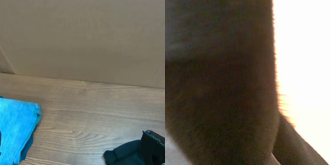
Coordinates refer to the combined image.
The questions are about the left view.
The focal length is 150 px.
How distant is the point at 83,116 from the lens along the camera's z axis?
2.108 feet

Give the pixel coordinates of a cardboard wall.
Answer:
(85, 41)

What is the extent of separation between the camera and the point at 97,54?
23.52 inches

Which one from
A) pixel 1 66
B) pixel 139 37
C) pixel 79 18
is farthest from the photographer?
pixel 1 66

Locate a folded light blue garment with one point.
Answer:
(7,121)

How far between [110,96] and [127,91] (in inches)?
3.44

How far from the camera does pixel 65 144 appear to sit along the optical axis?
57.3 cm

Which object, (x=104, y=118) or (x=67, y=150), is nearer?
(x=67, y=150)

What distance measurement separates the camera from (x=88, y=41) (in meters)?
0.551

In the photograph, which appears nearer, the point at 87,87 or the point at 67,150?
the point at 67,150

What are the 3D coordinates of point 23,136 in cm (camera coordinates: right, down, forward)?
(-20.8, 19.0, 51.0)

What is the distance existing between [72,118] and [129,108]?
25.4cm

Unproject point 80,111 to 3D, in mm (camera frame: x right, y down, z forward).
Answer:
(-8, 130, 654)

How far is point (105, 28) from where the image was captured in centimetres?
50.0

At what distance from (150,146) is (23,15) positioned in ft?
1.750

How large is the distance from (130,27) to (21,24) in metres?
0.375

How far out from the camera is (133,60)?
0.607 meters

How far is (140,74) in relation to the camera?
66.8 cm

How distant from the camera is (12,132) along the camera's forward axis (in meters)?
0.517
